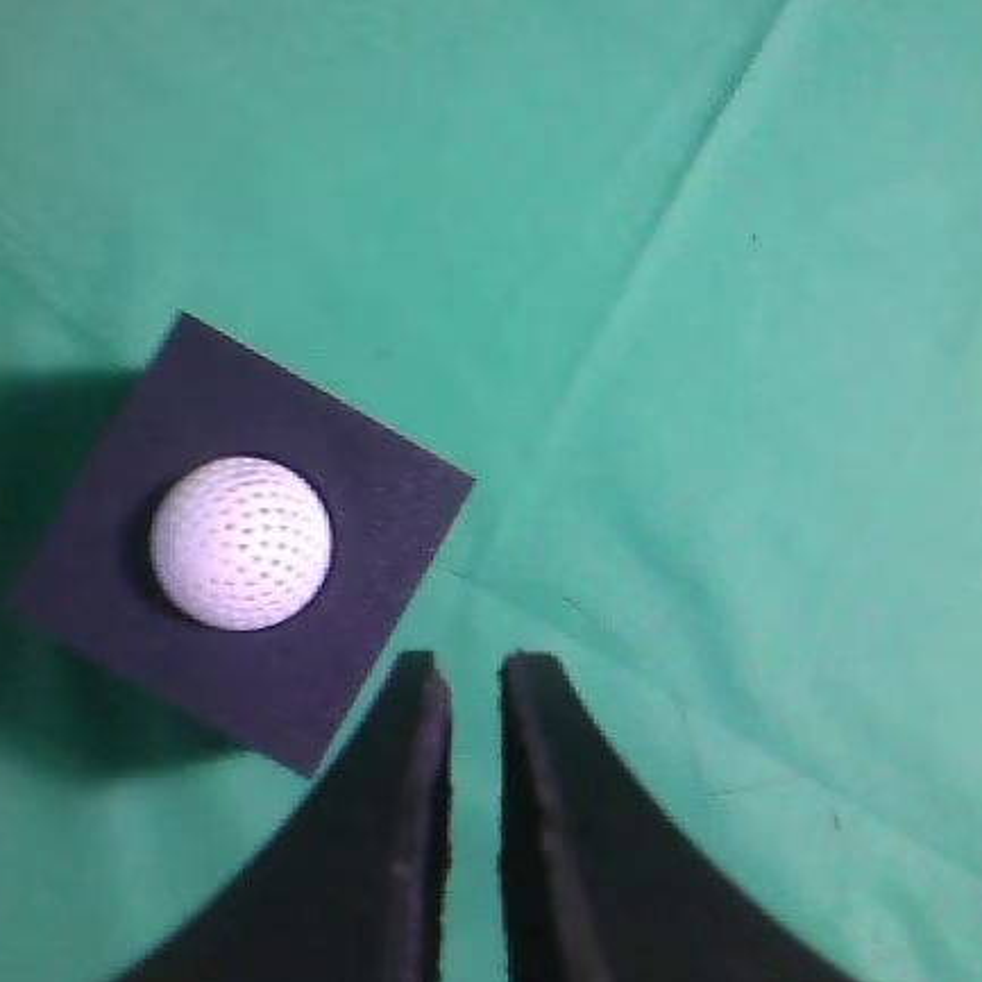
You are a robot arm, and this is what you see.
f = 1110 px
Determine whether the ball at pixel <239, 543> is narrower than 3.2 inches. Reply YES or NO. Answer: YES
